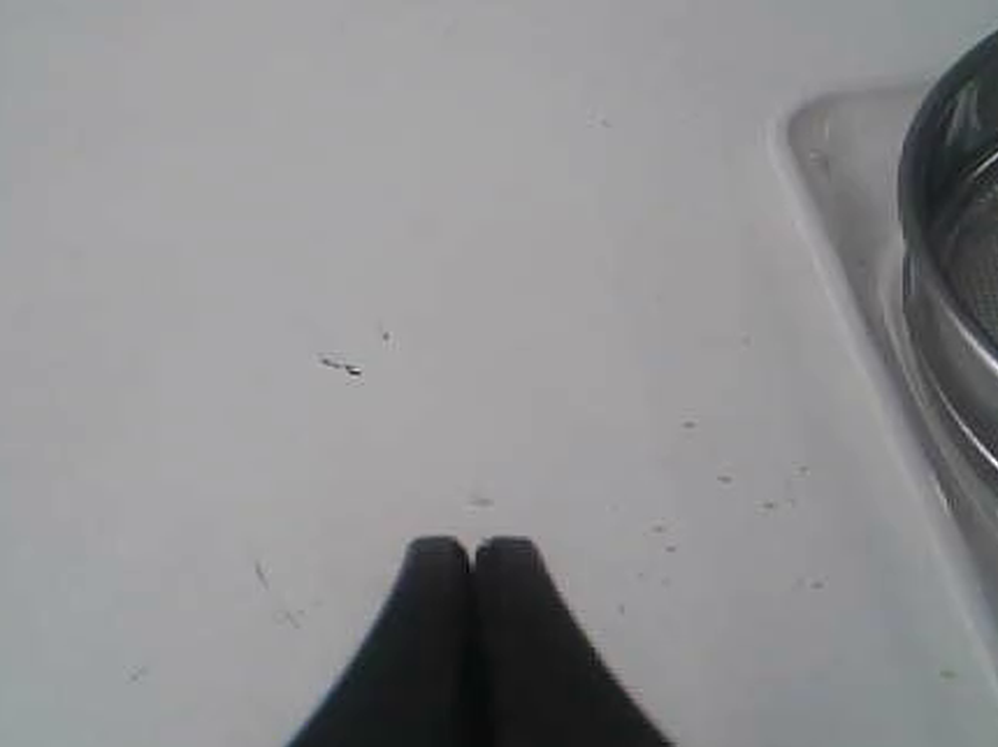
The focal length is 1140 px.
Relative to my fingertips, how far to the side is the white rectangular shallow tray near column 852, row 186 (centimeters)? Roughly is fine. 12 centimeters right
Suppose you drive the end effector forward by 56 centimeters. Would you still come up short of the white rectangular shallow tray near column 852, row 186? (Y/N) N
